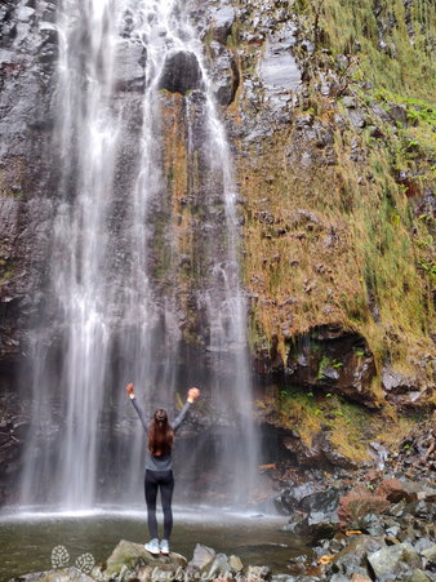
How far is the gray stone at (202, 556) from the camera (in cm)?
601.4
